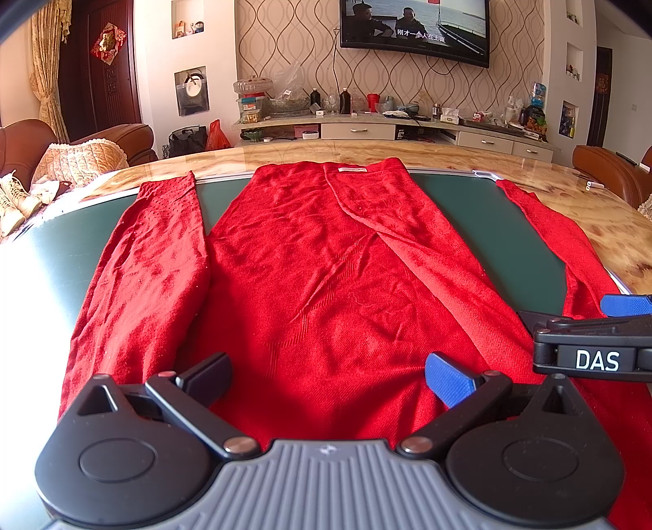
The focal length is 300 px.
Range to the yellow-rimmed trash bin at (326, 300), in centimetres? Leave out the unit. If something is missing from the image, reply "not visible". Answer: not visible
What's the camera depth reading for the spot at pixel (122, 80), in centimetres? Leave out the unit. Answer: 161.3
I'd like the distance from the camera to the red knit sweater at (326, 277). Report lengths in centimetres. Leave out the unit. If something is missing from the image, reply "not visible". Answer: 21.4
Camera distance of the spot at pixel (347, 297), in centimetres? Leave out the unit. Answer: 19.7
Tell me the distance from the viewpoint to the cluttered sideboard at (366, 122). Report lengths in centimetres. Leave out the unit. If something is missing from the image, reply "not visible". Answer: 167.0
